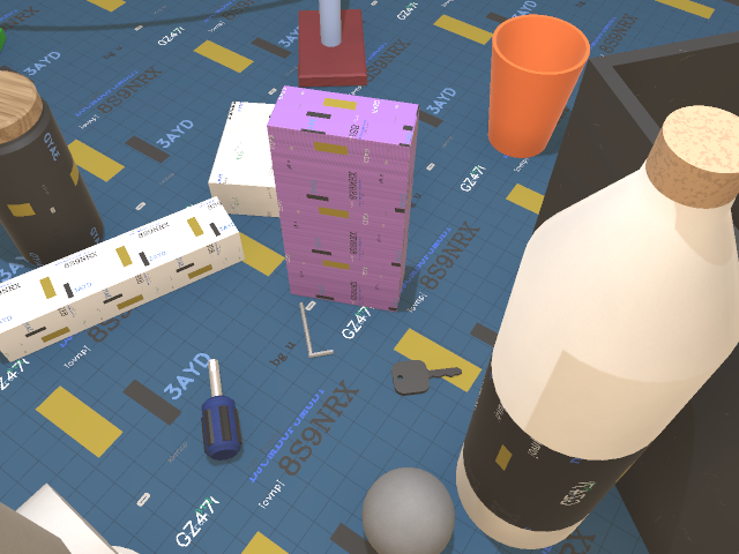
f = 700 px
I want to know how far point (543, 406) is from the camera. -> 0.298 m
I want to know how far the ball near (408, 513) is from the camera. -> 0.400 m
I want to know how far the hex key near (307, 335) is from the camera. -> 0.529 m
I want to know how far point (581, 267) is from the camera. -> 0.252 m
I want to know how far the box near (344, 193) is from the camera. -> 0.444 m
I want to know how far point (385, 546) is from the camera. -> 0.404 m
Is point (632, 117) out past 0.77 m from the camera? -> nope
